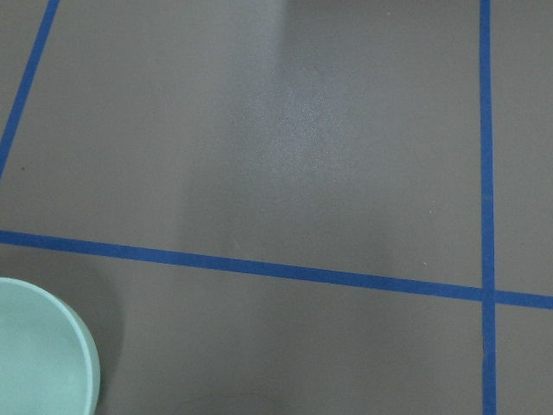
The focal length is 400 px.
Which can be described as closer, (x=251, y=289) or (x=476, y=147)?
(x=251, y=289)

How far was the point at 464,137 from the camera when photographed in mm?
336

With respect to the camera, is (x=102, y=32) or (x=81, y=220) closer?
(x=81, y=220)

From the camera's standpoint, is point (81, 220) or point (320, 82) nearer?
point (81, 220)

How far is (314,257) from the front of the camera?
310 millimetres

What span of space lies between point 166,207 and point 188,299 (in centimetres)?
7.4

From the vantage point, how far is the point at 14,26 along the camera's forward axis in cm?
35.4

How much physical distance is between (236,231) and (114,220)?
96 mm

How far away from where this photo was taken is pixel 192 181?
323 millimetres

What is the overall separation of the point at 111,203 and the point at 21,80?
0.459 ft

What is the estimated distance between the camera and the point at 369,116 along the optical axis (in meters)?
0.340

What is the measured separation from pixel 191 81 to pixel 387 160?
0.591 feet

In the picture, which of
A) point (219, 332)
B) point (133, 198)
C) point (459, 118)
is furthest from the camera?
point (459, 118)

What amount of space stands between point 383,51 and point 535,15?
15.0cm

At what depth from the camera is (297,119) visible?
1.108 feet

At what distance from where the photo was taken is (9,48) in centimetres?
34.9

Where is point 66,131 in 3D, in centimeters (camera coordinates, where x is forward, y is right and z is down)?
(33.1, -17.5, -6.2)

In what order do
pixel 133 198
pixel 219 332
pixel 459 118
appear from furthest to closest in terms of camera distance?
pixel 459 118
pixel 133 198
pixel 219 332

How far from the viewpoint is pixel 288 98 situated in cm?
34.2

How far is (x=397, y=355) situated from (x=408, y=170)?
0.145m

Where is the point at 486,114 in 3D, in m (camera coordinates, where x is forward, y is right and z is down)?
(0.342, 0.181, -0.079)

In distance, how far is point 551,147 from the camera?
0.336 meters

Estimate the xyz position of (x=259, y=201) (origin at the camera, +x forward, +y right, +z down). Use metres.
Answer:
(0.320, -0.014, -0.004)
